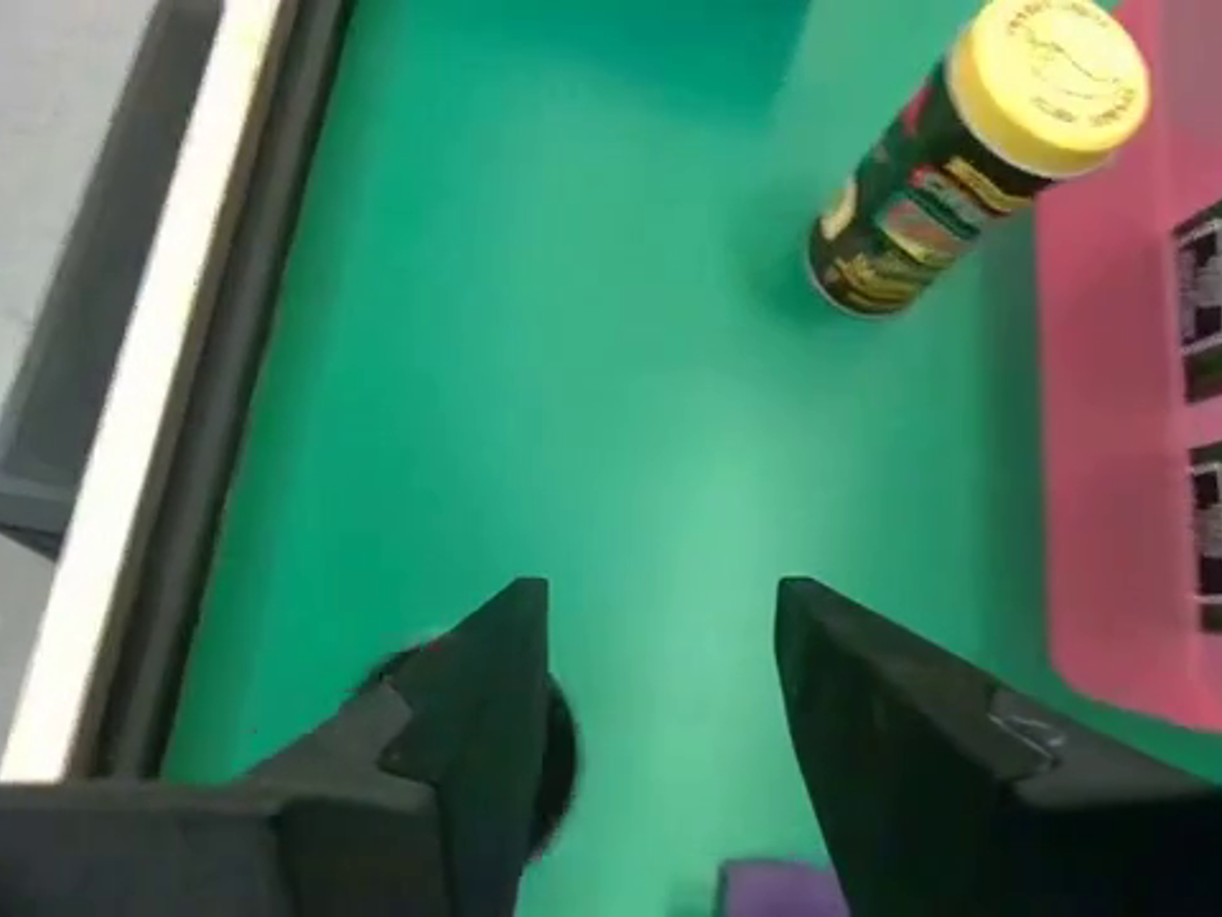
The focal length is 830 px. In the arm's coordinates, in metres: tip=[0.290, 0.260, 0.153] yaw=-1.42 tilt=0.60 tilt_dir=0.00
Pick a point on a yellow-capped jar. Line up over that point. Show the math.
Yellow-capped jar: at (1027, 110)
Spot straight below the gripper: (575, 647)
Gap right in the image ≈ 0.103 m
Gap up in the image ≈ 0.124 m
Image right, in the arm's axes = (cos(yaw), sin(yaw)) = (cos(-1.42), sin(-1.42)) = (0.150, -0.989)
Image up, in the arm's axes = (-sin(yaw), cos(yaw)) = (0.989, 0.150)
Move = gap right * image right + gap up * image up = 0.103 * (0.150, -0.989) + 0.124 * (0.989, 0.150) = (0.138, -0.083) m
New position = tip + move = (0.290, 0.260) + (0.138, -0.083) = (0.428, 0.177) m
Distance to move = sqrt(0.138^2 + (-0.083)^2) = 0.161 m
Lined up already (within 0.02 m)? 0.161 >= 0.02, so no
